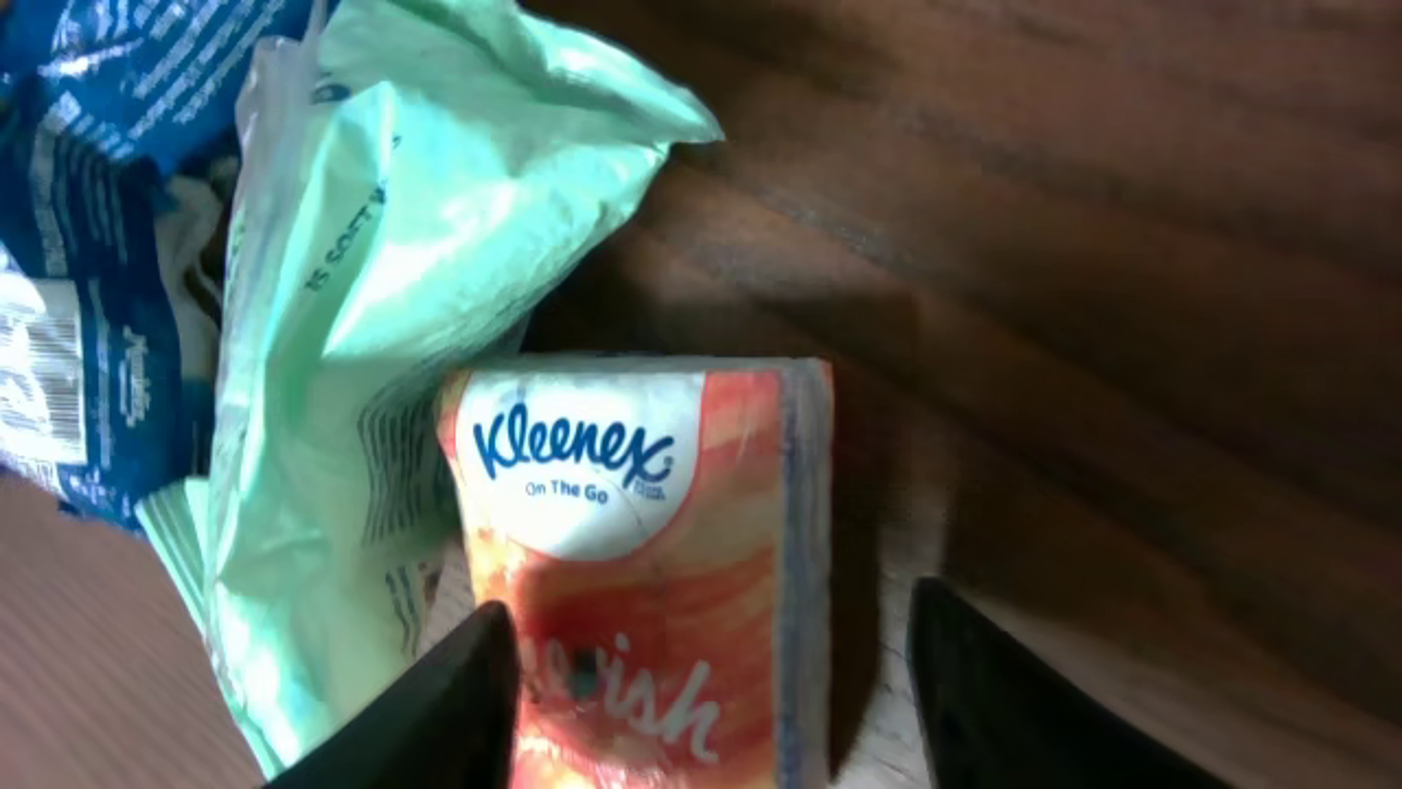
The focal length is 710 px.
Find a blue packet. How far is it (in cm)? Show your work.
Pixel: (110, 299)
Edge pixels: (110, 165), (110, 520)
Span in the image = 520 - 165 = 355 px
Physical span ~ 6.8 cm
Depth = focal length * physical span / span in the image = 710 * 6.8 / 355 = 13.6 cm
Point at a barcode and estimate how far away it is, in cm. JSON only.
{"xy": [40, 325], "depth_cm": 12.1}
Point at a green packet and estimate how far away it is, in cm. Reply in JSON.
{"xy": [461, 132], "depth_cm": 7.5}
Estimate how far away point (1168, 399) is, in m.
0.092
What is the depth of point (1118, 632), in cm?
9.7
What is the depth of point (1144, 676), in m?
0.097
